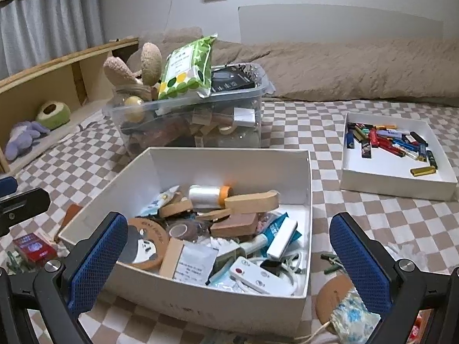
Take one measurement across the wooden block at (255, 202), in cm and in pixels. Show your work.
Physical size: about 8.7 cm
Edges: (225, 206), (278, 200)
Apparent size = sqrt((278 - 225)^2 + (206 - 200)^2) = 53 px
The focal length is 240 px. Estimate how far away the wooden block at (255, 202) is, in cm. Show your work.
Distance from the camera = focal length * physical size / apparent size = 240 * 8.7 / 53 = 39.4 cm
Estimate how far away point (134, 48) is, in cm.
119.0
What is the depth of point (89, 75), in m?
1.079
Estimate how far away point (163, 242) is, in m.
0.311
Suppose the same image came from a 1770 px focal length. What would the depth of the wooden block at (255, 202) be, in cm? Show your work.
Distance from the camera = focal length * physical size / apparent size = 1770 * 8.7 / 53 = 290.5 cm
